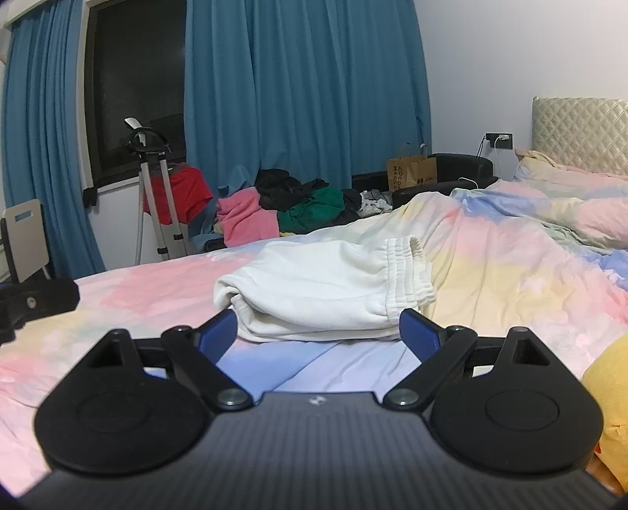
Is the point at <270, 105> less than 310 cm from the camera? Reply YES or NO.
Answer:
YES
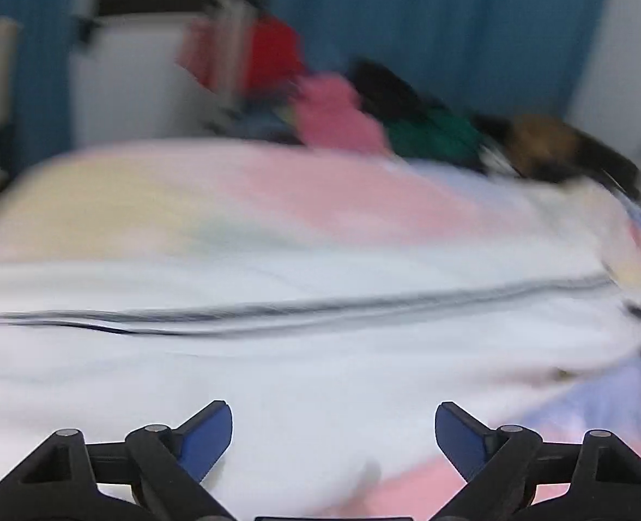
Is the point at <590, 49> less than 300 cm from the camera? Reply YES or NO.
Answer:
YES
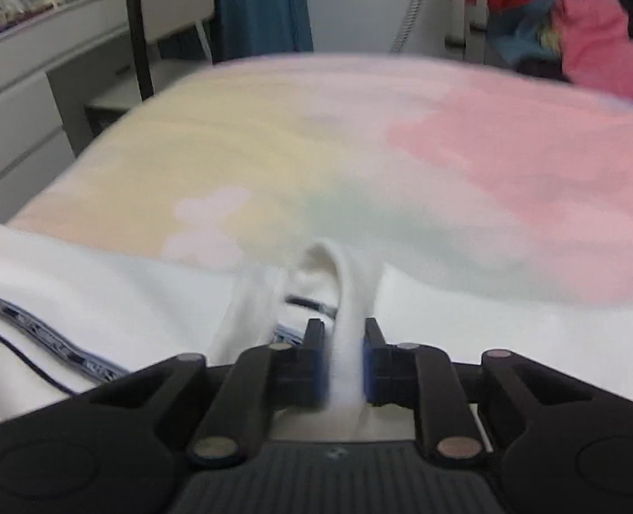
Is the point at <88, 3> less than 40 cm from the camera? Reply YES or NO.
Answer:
NO
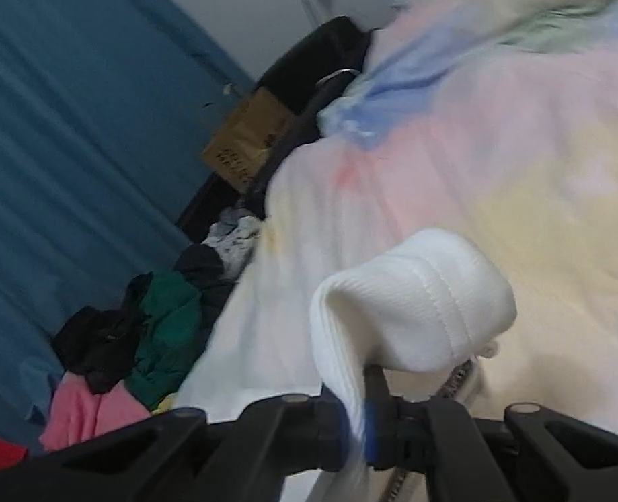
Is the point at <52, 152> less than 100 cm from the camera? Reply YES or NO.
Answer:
NO
